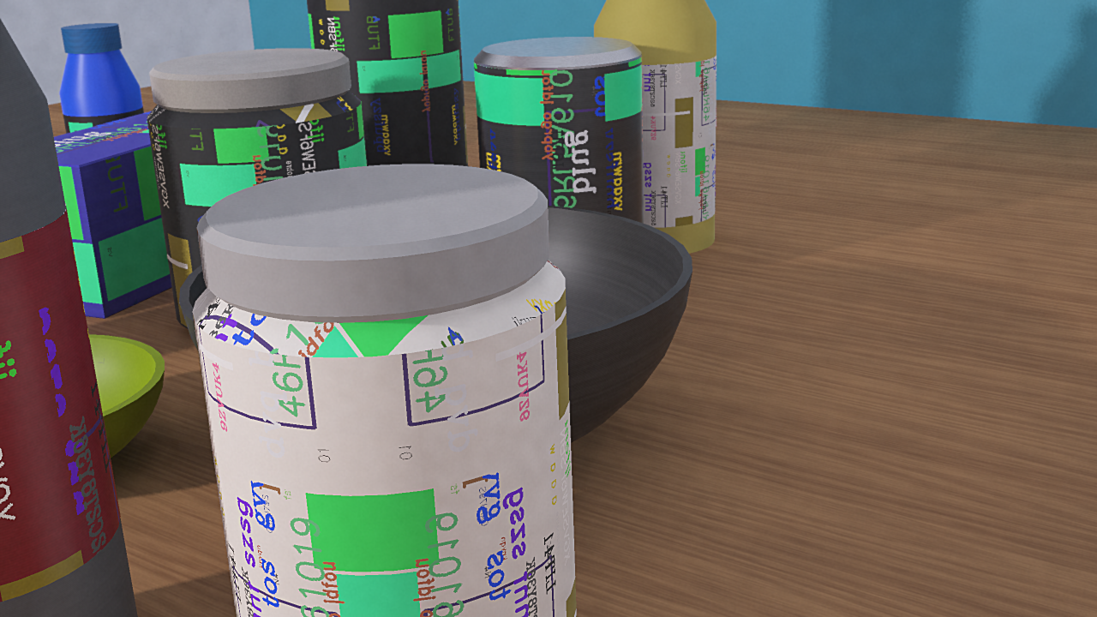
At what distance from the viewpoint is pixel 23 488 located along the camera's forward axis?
0.816ft

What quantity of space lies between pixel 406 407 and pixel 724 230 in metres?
0.43

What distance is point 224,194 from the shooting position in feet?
1.56

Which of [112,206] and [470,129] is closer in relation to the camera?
[112,206]

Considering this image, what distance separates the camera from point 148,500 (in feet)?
1.24

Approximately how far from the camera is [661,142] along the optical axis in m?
0.58

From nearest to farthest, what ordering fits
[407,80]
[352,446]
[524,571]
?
[352,446], [524,571], [407,80]

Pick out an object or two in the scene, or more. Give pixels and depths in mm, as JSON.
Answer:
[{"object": "jar", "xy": [389, 395], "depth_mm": 228}]

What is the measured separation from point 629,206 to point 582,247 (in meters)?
0.08

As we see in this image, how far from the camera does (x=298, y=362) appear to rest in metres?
0.23

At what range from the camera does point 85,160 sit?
1.731ft

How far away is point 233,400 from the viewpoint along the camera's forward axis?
0.24 m

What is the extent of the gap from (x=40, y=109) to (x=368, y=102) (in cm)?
35.0

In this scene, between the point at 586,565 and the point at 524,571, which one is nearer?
the point at 524,571

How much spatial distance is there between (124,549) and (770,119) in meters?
0.73

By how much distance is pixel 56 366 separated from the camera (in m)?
0.25

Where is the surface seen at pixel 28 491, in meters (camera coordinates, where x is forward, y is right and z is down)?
(0.250, -0.108, 0.038)

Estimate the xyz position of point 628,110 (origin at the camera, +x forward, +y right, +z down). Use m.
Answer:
(0.515, 0.034, -0.085)
